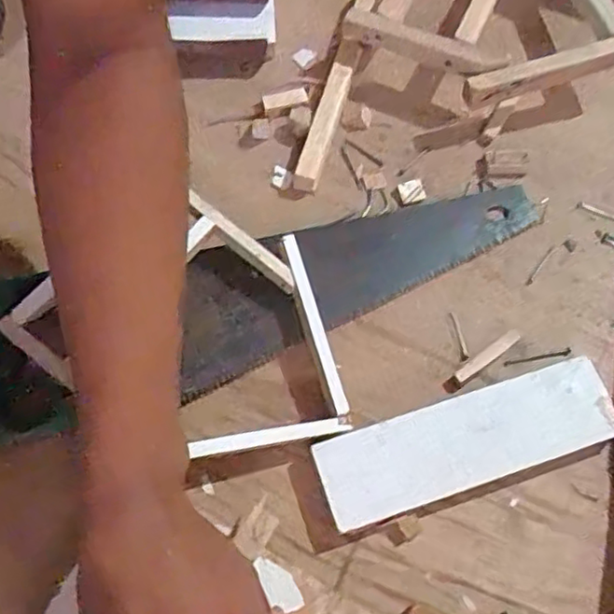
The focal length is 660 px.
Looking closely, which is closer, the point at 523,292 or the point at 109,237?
the point at 109,237

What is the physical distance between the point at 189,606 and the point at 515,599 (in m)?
0.213

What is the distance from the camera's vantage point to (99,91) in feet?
1.122

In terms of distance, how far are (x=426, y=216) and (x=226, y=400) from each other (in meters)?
0.212

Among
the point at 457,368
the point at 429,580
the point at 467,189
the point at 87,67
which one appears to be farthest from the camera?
the point at 467,189

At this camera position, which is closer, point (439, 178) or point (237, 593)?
point (237, 593)

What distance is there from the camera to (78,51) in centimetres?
33.8

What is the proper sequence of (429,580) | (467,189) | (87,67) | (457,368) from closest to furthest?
(87,67) < (429,580) < (457,368) < (467,189)

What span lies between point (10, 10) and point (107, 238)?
1.001 ft

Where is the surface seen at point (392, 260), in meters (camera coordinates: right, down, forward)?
(0.065, -0.035, 0.501)

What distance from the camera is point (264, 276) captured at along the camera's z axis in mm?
469

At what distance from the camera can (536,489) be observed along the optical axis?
0.446 metres

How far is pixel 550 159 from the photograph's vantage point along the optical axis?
558mm

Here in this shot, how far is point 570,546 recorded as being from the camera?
1.418ft

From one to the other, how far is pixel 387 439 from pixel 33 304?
247 millimetres

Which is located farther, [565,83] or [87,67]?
[565,83]

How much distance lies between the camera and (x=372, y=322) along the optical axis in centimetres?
48.6

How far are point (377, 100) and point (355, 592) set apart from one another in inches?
15.76

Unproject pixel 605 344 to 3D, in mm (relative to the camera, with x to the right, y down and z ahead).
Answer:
(218, 28, 482)

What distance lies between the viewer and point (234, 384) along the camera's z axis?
46.5cm

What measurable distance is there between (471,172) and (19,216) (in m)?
0.366

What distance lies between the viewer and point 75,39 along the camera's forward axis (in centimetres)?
33.7

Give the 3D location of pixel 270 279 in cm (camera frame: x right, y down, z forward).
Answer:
(-2.6, -2.0, 46.7)
